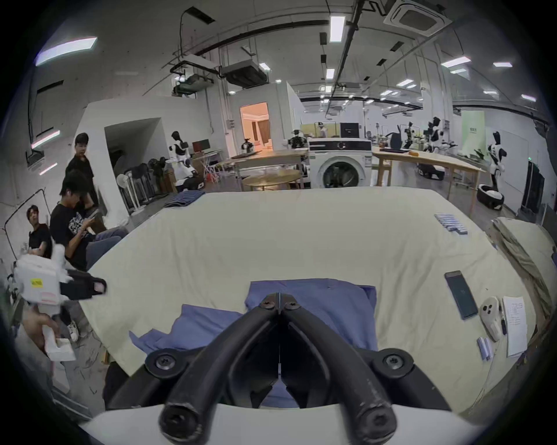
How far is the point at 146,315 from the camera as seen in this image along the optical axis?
1.079 ft

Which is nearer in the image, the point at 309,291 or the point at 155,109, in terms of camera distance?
the point at 309,291

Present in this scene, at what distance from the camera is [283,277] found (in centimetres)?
44.9

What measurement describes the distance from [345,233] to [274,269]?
0.297 metres

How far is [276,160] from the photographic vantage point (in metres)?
1.568

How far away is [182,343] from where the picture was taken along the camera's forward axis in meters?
0.272

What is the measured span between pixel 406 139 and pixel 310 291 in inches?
283.67

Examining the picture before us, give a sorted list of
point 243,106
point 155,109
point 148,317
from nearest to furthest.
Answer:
point 148,317, point 155,109, point 243,106

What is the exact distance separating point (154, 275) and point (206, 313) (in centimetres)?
29.9

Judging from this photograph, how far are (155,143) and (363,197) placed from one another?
583.6 cm

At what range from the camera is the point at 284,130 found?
5.691 m

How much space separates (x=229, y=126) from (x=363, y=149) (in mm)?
5977

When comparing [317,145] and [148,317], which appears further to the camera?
[317,145]

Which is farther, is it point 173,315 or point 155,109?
point 155,109

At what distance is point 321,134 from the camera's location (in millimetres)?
6379

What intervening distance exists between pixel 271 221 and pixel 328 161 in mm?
1005

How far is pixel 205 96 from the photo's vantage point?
15.399 ft

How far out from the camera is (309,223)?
2.216 feet

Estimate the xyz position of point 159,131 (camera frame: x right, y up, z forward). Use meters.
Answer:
(-3.641, 2.785, 3.678)

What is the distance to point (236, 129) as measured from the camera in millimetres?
5888

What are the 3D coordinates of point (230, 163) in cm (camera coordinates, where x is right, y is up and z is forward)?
(-50.6, 62.5, 163.0)

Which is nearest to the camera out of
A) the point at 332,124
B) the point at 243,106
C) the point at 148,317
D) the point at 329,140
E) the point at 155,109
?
the point at 148,317

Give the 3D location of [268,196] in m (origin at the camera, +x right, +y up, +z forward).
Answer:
(-0.061, 0.163, 1.011)
